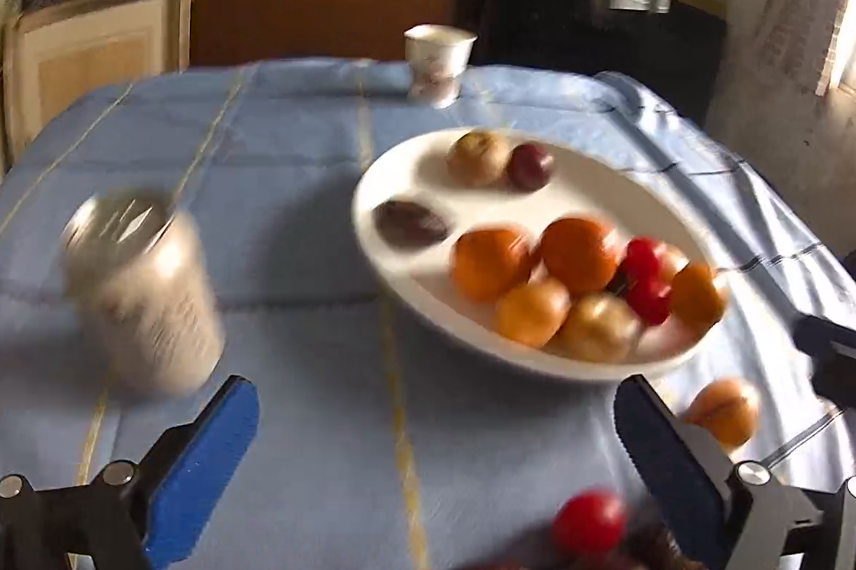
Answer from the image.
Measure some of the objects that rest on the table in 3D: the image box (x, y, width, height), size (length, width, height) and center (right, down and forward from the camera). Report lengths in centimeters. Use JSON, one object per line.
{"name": "silver beverage can", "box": [63, 190, 161, 205], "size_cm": [6.1, 5.4, 8.8], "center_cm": [-12.6, 1.2, 17.7]}

